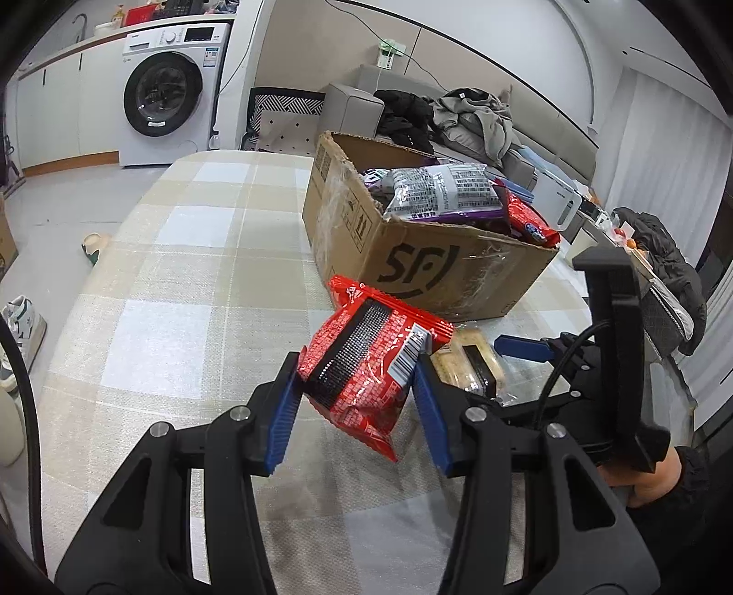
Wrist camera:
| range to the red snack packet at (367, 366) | 4 in |
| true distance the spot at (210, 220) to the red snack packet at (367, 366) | 13 in |
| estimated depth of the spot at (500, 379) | 8 in |
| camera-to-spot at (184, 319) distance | 9 in |
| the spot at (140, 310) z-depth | 8 in |
